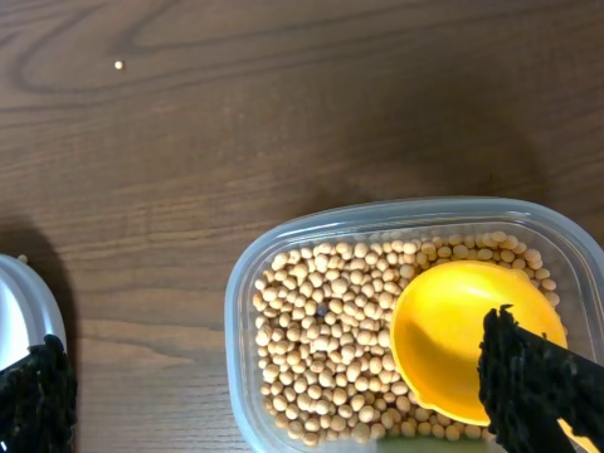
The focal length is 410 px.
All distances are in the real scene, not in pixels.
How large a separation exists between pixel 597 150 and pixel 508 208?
10.6 centimetres

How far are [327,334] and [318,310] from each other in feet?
0.040

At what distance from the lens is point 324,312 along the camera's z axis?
202 mm

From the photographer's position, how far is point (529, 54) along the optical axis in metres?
0.253

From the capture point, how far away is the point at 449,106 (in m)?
0.257

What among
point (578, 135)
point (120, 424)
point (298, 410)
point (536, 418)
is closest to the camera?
point (536, 418)

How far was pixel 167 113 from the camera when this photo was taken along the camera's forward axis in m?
0.293

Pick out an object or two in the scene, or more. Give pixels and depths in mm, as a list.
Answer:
- tub (233, 316): 191 mm

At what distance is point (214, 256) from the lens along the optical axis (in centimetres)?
27.2

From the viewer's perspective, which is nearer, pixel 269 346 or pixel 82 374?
pixel 269 346

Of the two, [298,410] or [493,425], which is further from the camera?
[298,410]

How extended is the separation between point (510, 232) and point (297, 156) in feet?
0.443

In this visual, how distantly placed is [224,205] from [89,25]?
199 millimetres

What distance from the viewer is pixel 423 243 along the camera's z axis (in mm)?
201

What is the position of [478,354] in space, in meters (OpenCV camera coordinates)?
(0.078, 0.056, 0.188)

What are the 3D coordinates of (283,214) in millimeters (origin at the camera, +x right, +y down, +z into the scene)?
(-13, -8, 267)

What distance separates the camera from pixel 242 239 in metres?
0.270

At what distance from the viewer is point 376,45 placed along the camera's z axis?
0.271 metres
